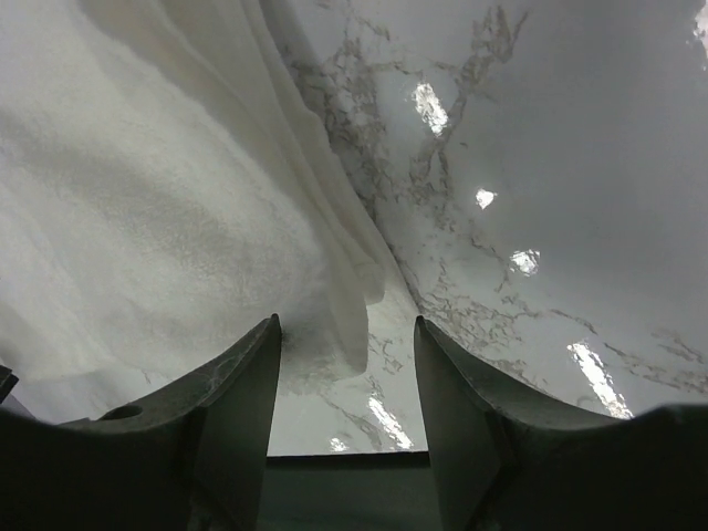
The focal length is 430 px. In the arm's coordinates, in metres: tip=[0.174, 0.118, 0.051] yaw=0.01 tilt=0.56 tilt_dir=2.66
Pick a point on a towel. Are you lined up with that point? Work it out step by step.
Towel: pixel (180, 207)
Where the gripper would land: (346, 326)
Gap right in the image ≈ -0.077 m
Gap up in the image ≈ 0.025 m
Image right, in the arm's axes = (cos(yaw), sin(yaw)) = (cos(0.01), sin(0.01)) = (1.000, 0.010)
Image up, in the arm's axes = (-sin(yaw), cos(yaw)) = (-0.010, 1.000)
Move = gap right * image right + gap up * image up = -0.077 * (1.000, 0.010) + 0.025 * (-0.010, 1.000) = (-0.077, 0.024) m
Goal = tip + move = (0.174, 0.118) + (-0.077, 0.024) = (0.097, 0.142) m
Length of the move = sqrt((-0.077)^2 + 0.024^2) = 0.081 m
Lined up (within 0.02 m)? 0.081 >= 0.02, so no
